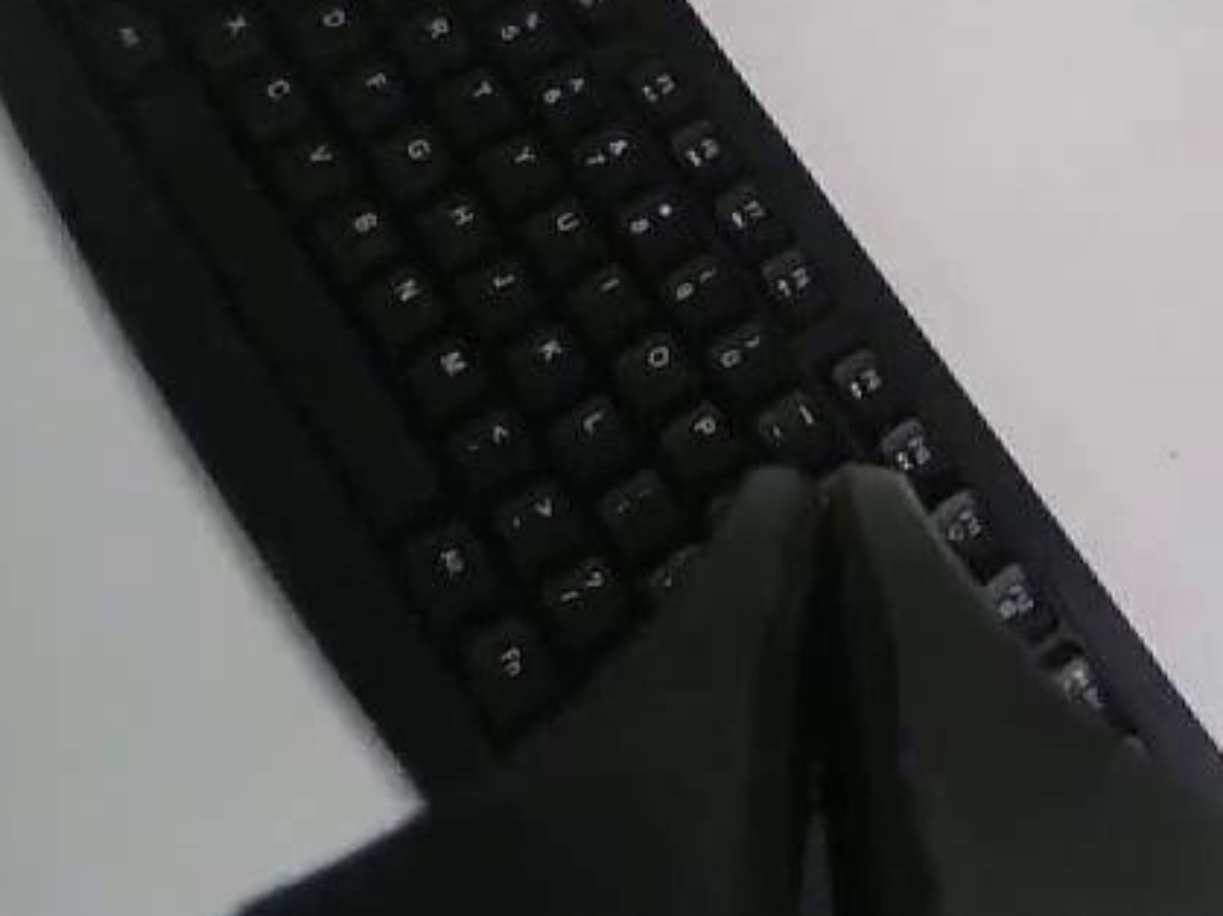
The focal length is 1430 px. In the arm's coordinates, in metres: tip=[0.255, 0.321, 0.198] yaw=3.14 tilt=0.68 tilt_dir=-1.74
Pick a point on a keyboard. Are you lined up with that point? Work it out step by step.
Keyboard: pixel (465, 261)
Spot straight below the gripper: (664, 687)
Offset right in the picture ≈ -0.049 m
Offset up in the picture ≈ 0.090 m
Picture right, in the arm's axes = (cos(yaw), sin(yaw)) = (cos(3.14), sin(3.14)) = (-1.000, 0.002)
Picture up, in the arm's axes = (-sin(yaw), cos(yaw)) = (-0.002, -1.000)
Move = offset right · picture right + offset up · picture up = -0.049 · (-1.000, 0.002) + 0.090 · (-0.002, -1.000) = (0.049, -0.090) m
New position = tip + move = (0.255, 0.321) + (0.049, -0.090) = (0.304, 0.231) m
Length of the move = √(0.049² + (-0.090)²) = 0.102 m
Lined up (within 0.02 m)? 0.102 ≥ 0.02, so no
